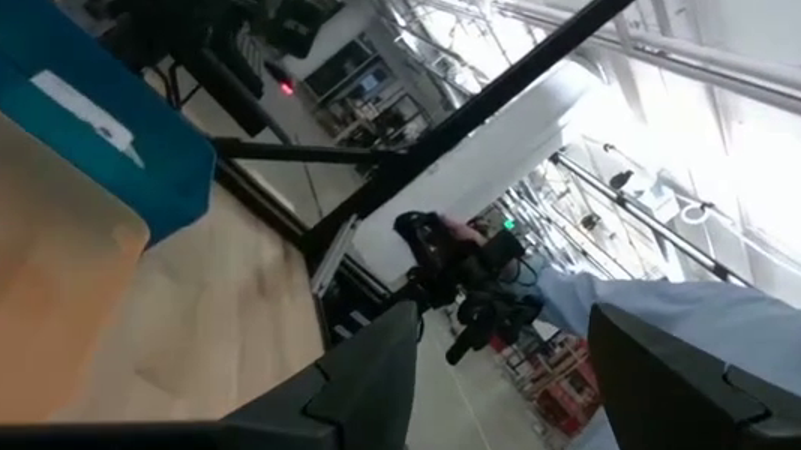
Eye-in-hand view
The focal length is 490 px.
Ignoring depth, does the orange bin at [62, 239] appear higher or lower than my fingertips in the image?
Higher.
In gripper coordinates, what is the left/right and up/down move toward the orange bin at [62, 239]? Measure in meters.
0.242 metres to the left; 0.040 metres down.
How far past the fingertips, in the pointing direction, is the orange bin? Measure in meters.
0.164 metres.
